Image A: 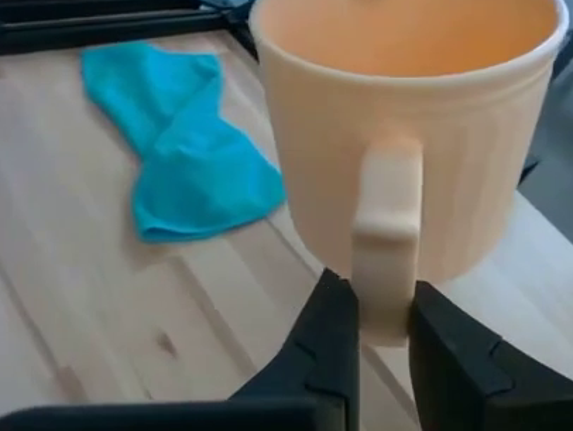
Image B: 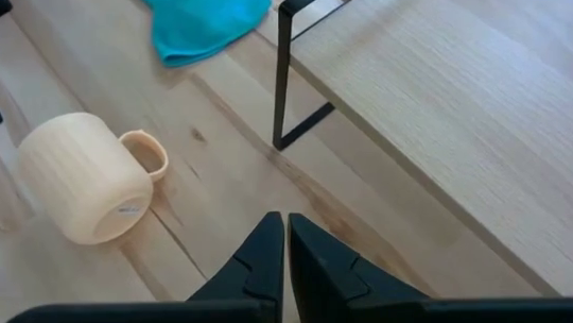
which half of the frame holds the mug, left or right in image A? Right.
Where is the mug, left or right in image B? Left.
